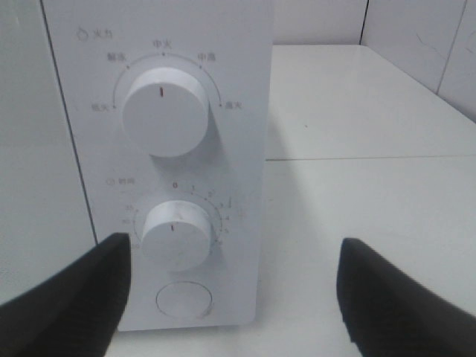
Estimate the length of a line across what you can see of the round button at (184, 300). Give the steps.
True size ≈ 3.5 cm
Edge pixels: (156, 300), (211, 300)
Size in pixels = 211 - 156 = 55 px
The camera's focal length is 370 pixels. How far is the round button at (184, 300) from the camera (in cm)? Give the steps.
Depth = focal length × true size / size in pixels = 370 × 3.5 / 55 = 23.5 cm
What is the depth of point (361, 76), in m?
0.777
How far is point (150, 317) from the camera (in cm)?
24.6
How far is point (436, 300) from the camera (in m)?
0.085
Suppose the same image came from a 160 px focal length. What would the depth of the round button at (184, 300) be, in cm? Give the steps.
Depth = focal length × true size / size in pixels = 160 × 3.5 / 55 = 10.2 cm
